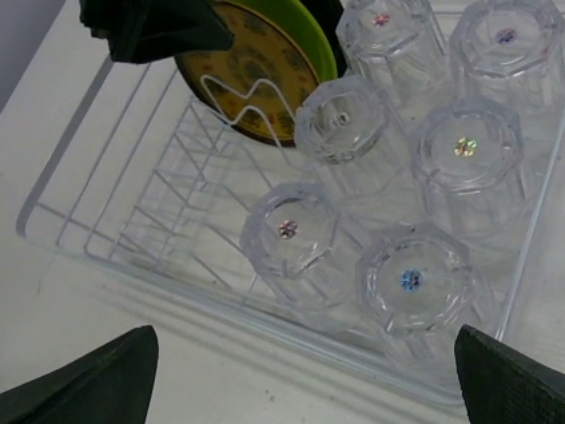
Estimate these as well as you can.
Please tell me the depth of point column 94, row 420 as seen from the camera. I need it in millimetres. 102 mm or so.
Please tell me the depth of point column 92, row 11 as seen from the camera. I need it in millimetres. 312 mm or so.
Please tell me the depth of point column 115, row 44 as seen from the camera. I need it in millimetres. 325 mm or so.
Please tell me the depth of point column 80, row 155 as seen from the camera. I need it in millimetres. 631 mm or so.
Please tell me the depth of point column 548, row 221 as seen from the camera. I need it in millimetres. 359 mm or so.
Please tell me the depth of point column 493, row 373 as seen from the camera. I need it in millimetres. 109 mm or so.
